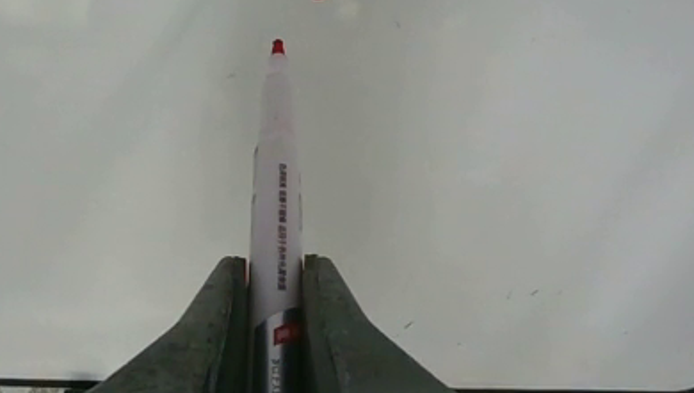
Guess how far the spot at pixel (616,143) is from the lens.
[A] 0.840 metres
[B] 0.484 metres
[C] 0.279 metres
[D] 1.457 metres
C
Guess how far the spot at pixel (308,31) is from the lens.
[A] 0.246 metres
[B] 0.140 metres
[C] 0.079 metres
A
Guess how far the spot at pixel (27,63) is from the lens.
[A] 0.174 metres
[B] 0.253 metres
B
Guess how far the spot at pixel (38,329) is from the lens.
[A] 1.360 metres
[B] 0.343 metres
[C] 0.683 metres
B
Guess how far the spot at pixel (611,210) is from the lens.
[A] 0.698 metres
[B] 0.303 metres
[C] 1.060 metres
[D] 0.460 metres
B
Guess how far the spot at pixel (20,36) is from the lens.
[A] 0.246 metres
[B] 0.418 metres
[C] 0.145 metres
A
